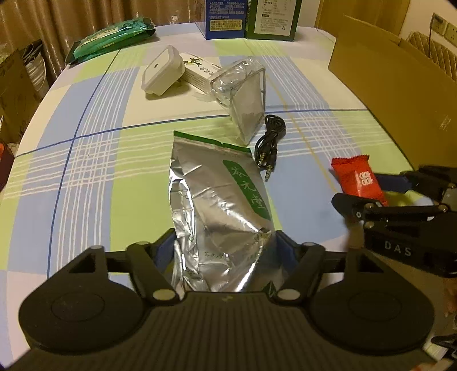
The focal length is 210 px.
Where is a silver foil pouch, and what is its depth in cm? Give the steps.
Position in the image: (221, 215)
Edge pixels: (171, 214), (270, 211)
Apparent size = sqrt((270 - 171)^2 + (214 - 211)^2) = 99 px
Physical size ≈ 6.5 cm
Depth = focal length * physical size / apparent size = 210 * 6.5 / 99 = 13.8 cm
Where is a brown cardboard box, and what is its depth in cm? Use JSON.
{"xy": [391, 74], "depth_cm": 20.7}
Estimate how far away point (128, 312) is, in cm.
4.8
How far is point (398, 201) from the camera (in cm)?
18.7
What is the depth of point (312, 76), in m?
0.321
